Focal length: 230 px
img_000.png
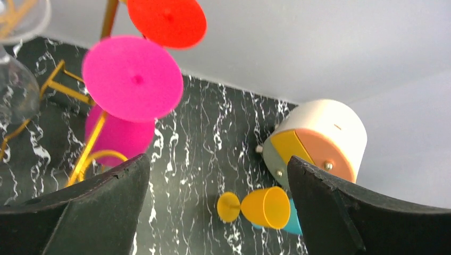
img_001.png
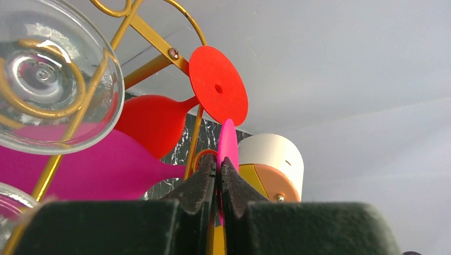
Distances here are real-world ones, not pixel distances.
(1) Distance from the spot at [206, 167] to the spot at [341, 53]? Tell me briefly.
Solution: Looks like 20.2 in.
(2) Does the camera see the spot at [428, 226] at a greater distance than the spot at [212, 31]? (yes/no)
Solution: Yes
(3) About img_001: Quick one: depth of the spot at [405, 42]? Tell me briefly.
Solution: Its depth is about 19.0 in.
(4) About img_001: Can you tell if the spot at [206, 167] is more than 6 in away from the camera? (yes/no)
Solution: No
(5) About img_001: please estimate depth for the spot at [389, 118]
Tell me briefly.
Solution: Its depth is about 33.2 in.
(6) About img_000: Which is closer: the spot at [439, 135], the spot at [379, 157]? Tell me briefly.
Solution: Looks like the spot at [439, 135].
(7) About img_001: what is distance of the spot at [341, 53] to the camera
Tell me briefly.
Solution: It's 19.8 in away.
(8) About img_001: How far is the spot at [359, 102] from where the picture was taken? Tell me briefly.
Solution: 31.2 in or so.
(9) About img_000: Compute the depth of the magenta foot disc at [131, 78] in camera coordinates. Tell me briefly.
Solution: It's 7.1 in away.
